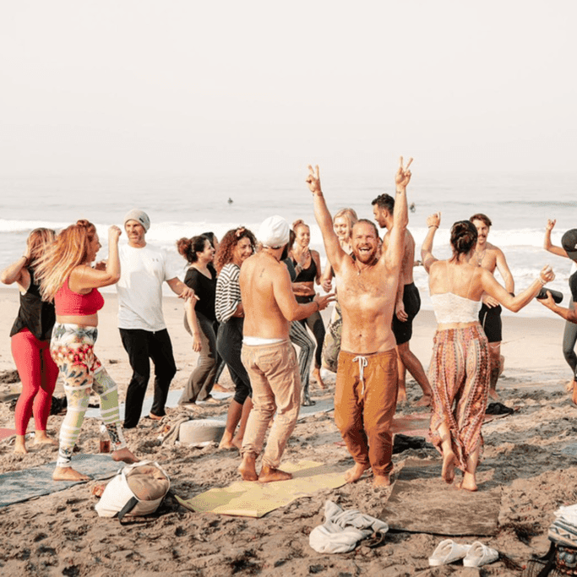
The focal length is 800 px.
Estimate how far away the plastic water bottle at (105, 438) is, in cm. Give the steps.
Edges: (104, 424), (103, 453)
Real size ≈ 23.3 cm
Size in pixels = sqrt((104 - 103)^2 + (453 - 424)^2) = 29 px
Depth = focal length * real size / size in pixels = 800 * 23.3 / 29 = 642.8 cm
